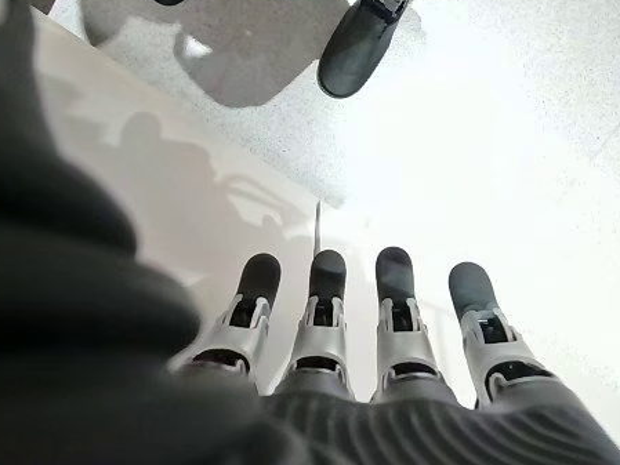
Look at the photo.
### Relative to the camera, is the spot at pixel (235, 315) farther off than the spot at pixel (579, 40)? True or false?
false

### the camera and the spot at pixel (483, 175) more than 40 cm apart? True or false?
true

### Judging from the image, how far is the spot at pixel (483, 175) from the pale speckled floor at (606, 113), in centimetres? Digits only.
18.3

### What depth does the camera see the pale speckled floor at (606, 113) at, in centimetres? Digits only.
59.3

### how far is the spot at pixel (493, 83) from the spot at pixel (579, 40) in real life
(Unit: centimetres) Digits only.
12.1

